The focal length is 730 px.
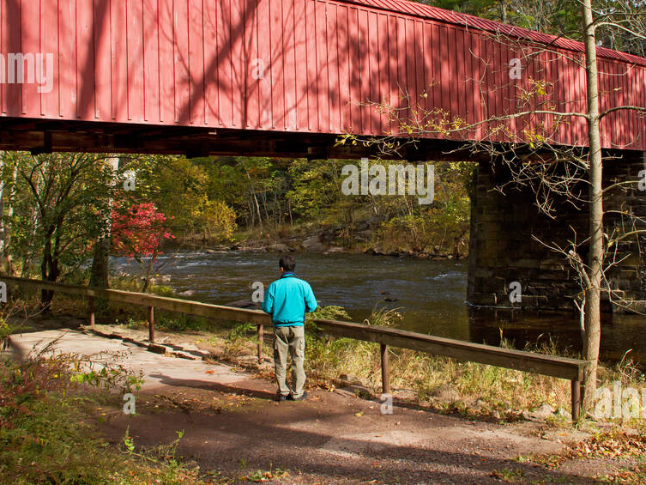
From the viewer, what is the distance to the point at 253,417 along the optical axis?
20.7 feet

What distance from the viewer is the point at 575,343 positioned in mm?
13769

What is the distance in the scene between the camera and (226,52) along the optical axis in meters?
9.26

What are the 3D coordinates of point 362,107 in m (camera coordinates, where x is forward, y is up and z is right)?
(10.59, 1.96, 0.58)

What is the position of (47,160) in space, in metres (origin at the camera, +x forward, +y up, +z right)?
(15.76, 1.71, -5.70)

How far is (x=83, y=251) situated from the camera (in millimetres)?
13772

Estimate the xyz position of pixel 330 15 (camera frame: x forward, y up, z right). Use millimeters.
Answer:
(10356, 3238, 118)

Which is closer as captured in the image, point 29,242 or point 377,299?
point 29,242

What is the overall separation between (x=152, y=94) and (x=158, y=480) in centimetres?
544

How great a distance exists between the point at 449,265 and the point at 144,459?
23.9 meters

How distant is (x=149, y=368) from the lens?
27.0 feet

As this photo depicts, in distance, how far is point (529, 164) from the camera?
25.0ft

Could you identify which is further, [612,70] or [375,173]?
[375,173]

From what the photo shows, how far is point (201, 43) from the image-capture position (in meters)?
9.05

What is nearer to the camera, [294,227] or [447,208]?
[447,208]

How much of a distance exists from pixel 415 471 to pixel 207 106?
18.5ft

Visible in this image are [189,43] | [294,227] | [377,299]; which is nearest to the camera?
[189,43]

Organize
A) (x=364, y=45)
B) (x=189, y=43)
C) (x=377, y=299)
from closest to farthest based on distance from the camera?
(x=189, y=43), (x=364, y=45), (x=377, y=299)

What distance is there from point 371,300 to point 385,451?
561 inches

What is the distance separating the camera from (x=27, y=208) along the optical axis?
48.5 feet

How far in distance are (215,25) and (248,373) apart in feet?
14.1

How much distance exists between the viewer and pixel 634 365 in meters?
11.5

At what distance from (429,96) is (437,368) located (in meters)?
4.39
